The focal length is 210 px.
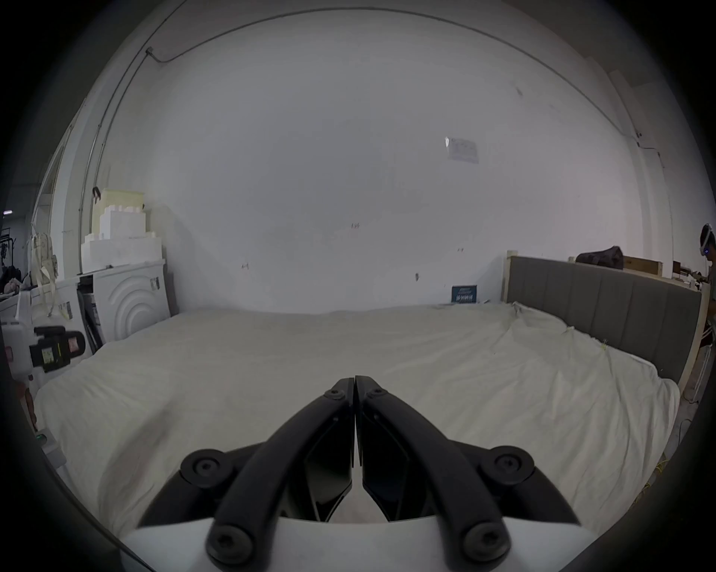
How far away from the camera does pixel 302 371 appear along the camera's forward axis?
54.5cm

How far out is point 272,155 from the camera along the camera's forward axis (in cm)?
100.9

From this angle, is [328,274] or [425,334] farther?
[328,274]

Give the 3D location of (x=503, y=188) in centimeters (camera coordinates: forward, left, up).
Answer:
(107.9, -94.5, 64.0)

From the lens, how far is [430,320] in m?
0.91

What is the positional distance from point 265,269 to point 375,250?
62.5cm

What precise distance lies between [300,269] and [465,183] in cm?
110.2

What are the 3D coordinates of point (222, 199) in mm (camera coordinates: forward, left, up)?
(1043, 820, 525)

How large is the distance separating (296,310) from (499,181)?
1.51 m

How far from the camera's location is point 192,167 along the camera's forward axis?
984 millimetres

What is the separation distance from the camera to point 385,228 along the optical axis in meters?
1.11

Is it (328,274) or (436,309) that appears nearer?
(436,309)

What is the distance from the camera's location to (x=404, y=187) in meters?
1.07

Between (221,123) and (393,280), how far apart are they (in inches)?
60.73

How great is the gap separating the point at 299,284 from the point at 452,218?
0.96 m

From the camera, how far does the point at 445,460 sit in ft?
0.14

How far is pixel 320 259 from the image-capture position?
44.51 inches

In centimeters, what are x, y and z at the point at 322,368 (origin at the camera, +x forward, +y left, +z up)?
(56.3, 10.2, -23.0)

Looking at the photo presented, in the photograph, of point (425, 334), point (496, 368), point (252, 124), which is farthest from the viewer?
point (252, 124)

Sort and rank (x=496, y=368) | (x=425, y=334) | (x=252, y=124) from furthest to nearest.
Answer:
(x=252, y=124) > (x=425, y=334) > (x=496, y=368)

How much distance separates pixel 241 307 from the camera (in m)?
1.17

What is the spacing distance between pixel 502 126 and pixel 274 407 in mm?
1954
